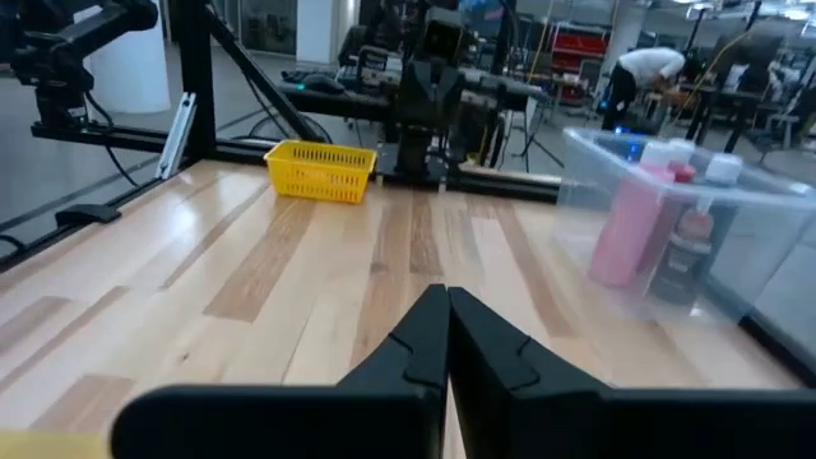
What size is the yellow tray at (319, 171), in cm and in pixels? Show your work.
True size ≈ 14.0 cm
Edges: (268, 165), (367, 177)
Size in the image = √((367 - 268)² + (177 - 165)²) = 100 px
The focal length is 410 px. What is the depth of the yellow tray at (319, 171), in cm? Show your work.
Depth = focal length · true size / size in the image = 410 · 14.0 / 100 = 57.4 cm
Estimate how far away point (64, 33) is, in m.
0.649
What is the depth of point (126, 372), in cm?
28.7
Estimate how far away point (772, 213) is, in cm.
36.2
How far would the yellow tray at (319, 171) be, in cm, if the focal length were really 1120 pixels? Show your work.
Depth = focal length · true size / size in the image = 1120 · 14.0 / 100 = 156.8 cm
